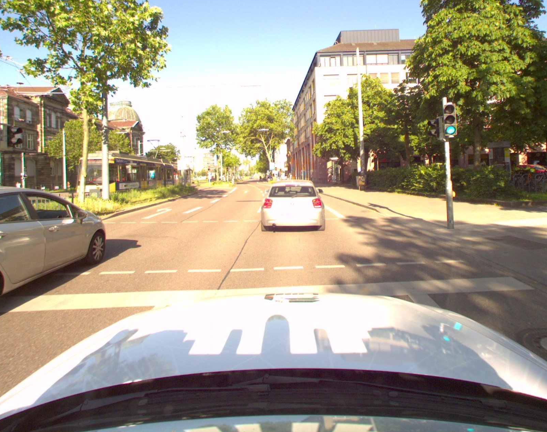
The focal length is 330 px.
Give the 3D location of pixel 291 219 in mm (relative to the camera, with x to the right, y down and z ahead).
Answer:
(472, 64, 8454)

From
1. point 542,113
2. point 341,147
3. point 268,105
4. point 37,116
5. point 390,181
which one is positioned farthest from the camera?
point 268,105

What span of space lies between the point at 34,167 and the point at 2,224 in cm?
6693

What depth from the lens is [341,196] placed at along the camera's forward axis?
22676mm

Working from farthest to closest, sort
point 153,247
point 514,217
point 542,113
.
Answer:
point 542,113 > point 514,217 > point 153,247

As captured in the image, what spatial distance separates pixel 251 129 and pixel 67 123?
34500 millimetres

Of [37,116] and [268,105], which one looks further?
[268,105]

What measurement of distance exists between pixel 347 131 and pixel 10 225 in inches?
1066

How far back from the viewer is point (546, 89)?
527 inches

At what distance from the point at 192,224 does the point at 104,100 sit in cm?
913

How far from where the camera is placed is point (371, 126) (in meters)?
28.7

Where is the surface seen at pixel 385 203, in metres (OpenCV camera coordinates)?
(5.41, -0.61, 15.64)

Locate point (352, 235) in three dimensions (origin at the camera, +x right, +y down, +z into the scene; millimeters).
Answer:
(2022, 470, 8457)

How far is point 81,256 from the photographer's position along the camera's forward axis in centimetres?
573

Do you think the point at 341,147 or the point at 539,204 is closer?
the point at 539,204

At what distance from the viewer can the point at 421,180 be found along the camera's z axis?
1828cm

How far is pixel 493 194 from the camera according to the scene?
42.8 ft

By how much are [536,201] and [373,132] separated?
18.6m

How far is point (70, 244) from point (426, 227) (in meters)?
8.42

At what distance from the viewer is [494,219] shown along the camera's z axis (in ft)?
31.8

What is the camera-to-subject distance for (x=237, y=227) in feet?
34.4

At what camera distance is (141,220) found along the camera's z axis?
41.5ft

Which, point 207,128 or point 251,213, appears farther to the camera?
point 207,128
